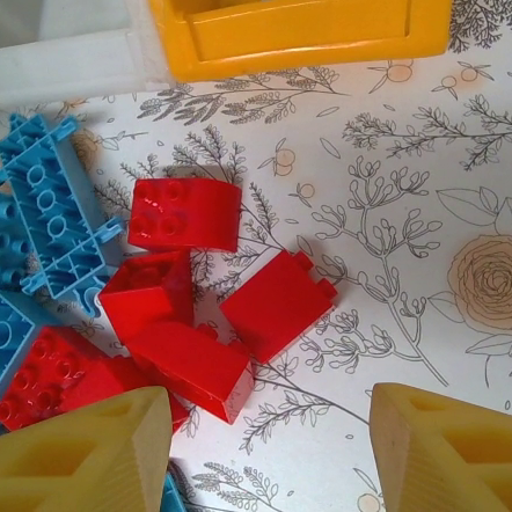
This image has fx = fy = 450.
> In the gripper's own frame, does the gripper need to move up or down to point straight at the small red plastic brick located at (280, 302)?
down
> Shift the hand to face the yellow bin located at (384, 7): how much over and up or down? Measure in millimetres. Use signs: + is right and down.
47, -78
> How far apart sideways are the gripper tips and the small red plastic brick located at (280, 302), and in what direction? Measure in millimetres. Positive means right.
6
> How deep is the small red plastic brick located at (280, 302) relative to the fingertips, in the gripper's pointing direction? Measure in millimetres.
89
